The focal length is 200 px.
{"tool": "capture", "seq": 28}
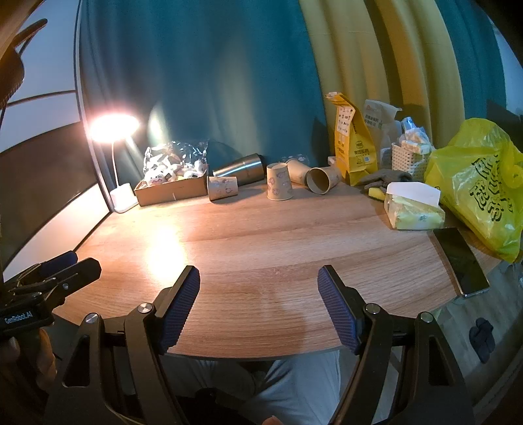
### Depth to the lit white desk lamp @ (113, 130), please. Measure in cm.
About 52.0 cm

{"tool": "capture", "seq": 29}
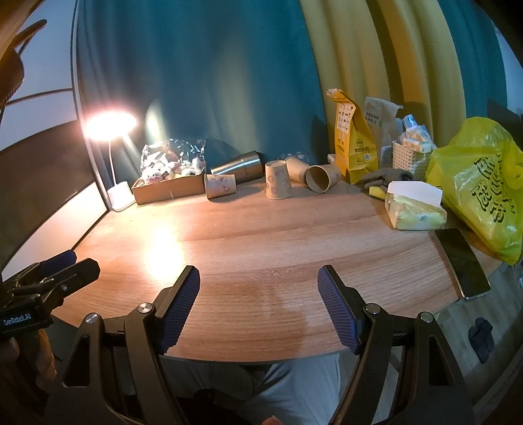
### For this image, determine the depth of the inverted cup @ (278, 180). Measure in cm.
About 49.3 cm

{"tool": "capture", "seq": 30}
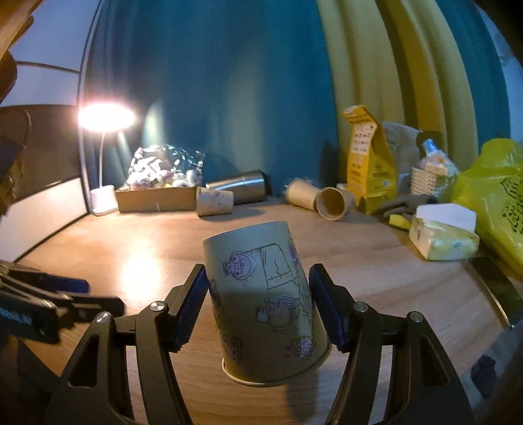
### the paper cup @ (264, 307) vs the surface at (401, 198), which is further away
The surface at (401, 198)

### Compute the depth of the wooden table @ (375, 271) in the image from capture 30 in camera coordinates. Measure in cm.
About 24.1 cm

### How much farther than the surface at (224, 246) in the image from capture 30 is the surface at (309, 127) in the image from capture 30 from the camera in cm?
About 47.5 cm

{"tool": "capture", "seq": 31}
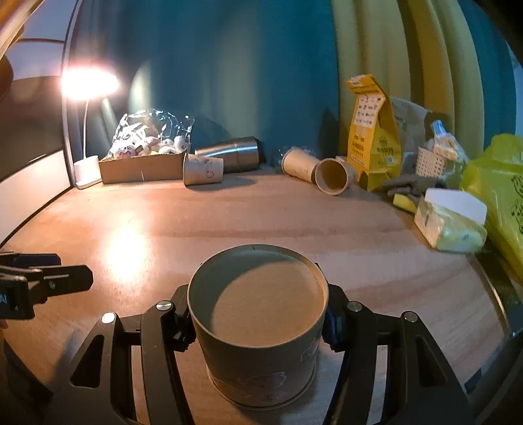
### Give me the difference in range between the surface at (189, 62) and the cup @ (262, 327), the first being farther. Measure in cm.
About 35.1 cm

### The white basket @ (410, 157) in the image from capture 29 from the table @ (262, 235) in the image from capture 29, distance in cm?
About 41.1 cm

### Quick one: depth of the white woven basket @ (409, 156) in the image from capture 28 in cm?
About 38.7 cm

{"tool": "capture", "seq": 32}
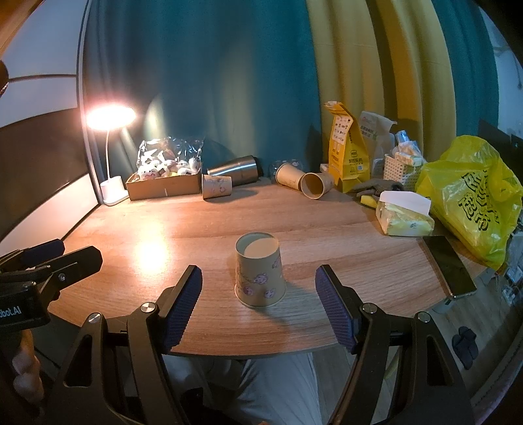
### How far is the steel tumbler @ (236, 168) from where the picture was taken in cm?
About 61.8 cm

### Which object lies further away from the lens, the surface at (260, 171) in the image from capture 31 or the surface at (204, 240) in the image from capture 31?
The surface at (260, 171) in the image from capture 31

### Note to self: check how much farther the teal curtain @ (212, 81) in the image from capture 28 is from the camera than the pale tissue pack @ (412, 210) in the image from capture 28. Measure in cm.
About 24.1 cm

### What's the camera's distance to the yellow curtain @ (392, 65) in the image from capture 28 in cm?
About 45.6 cm

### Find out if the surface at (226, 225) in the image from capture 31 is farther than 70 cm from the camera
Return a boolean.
False

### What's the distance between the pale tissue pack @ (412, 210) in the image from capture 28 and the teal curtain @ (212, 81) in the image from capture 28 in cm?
About 66.2 cm

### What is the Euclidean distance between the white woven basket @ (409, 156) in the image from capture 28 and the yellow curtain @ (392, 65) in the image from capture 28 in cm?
About 41.3 cm

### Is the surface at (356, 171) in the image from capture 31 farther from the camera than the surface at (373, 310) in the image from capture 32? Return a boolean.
True

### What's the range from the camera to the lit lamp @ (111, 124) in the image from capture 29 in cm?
About 49.9 cm

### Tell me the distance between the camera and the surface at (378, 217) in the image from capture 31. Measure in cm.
About 30.6 cm

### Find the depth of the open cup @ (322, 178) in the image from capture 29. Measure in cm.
About 51.4 cm

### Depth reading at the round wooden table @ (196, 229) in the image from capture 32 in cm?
About 43.0 cm

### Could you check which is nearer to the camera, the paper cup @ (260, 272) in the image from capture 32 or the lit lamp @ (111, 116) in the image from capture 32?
The paper cup

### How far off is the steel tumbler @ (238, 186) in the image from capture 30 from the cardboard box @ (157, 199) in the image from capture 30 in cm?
About 23.0 cm

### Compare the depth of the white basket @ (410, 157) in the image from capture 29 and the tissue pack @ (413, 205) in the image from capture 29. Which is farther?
The white basket

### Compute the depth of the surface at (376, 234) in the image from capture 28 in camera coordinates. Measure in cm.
About 33.7 cm

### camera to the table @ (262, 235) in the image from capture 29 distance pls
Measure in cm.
About 38.9 cm

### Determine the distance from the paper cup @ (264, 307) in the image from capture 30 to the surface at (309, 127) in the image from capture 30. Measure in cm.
About 59.6 cm

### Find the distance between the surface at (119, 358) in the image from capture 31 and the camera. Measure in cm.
About 4.5 cm

